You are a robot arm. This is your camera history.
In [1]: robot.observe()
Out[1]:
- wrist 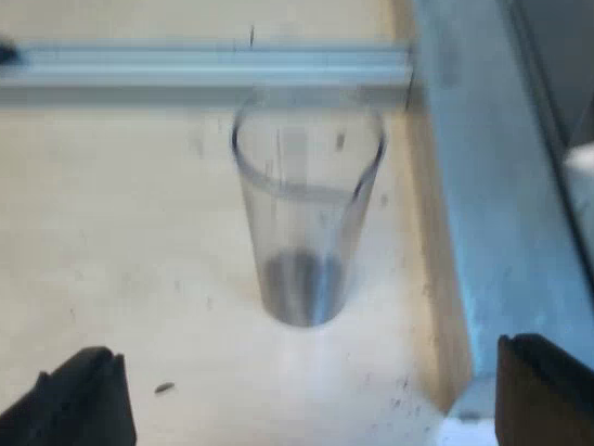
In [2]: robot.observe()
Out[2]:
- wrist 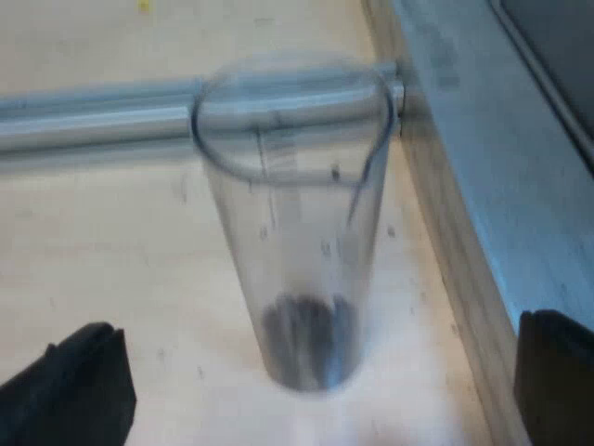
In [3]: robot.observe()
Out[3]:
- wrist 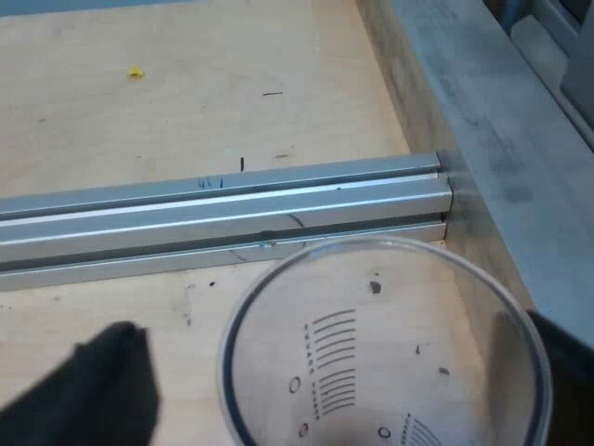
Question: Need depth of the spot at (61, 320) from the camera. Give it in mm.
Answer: 232 mm.

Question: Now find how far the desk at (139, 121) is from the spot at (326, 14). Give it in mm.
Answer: 170 mm.

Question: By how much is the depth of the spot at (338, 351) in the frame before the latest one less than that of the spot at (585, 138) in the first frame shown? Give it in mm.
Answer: 95 mm.

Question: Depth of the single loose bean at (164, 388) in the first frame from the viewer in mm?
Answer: 277 mm.

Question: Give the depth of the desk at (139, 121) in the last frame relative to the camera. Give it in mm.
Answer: 329 mm.

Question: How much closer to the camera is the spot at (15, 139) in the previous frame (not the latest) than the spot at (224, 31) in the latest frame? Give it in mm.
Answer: 118 mm.

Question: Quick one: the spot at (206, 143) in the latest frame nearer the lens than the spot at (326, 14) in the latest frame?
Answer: Yes.

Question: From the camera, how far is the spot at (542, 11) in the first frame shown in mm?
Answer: 332 mm.

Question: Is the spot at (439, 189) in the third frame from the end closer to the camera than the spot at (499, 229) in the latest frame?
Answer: No.

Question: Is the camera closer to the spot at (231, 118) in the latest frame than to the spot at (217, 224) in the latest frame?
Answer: No.

